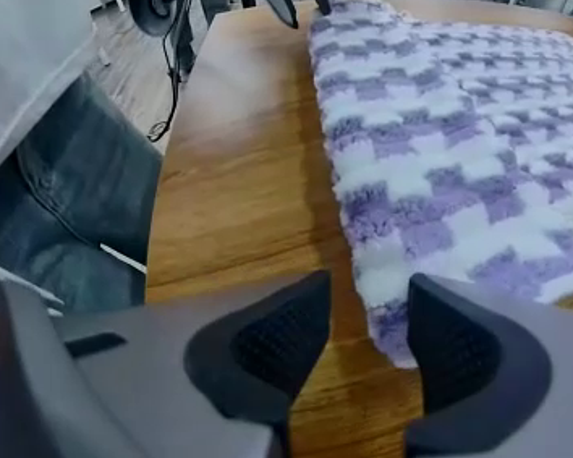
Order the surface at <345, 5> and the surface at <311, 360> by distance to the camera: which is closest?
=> surface at <311, 360>
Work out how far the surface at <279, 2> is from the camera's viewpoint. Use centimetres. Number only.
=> 17.1
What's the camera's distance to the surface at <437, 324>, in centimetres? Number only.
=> 7.6
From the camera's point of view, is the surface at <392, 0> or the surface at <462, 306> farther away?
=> surface at <392, 0>
